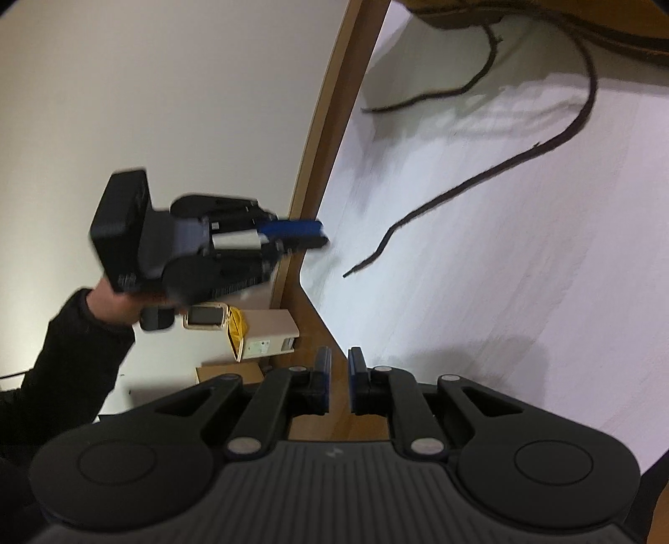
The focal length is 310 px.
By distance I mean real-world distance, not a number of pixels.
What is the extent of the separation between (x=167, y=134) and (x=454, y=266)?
157.9cm

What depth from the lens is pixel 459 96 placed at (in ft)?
0.618

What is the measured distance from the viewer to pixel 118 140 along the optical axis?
111.7 cm

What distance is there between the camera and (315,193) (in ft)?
5.697

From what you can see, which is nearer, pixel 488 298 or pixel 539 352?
pixel 539 352

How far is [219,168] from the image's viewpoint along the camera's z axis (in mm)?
1489

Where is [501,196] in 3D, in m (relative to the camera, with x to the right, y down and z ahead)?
(0.106, -0.058, 0.174)

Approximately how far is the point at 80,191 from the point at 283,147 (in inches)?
45.67

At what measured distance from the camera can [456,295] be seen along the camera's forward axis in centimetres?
20.9

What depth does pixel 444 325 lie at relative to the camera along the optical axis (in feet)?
0.716

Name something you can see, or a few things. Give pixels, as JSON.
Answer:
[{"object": "cardboard box", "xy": [238, 369]}, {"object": "black sleeve", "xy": [62, 368]}]

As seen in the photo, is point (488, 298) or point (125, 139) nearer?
point (488, 298)

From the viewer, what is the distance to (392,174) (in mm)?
256

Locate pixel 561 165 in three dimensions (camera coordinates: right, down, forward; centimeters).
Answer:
(13.1, -7.1, 13.6)

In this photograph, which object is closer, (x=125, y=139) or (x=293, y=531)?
(x=293, y=531)

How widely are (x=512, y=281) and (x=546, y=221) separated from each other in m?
0.044

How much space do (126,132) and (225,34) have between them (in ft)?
2.293

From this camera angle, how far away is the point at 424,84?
0.215 metres
